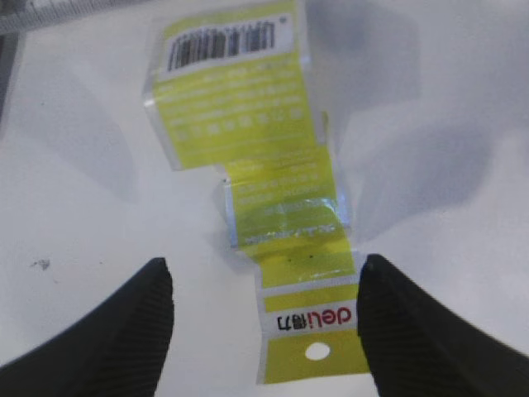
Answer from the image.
<question>Is the ruler near [21, 16] within 4.5 cm of the gripper's line of approach? Yes or no?</question>
<answer>No.</answer>
<question>Along the approach axis only, how far from the fingertips to the ruler near [21, 16], in centimeters?</question>
<answer>2.3</answer>
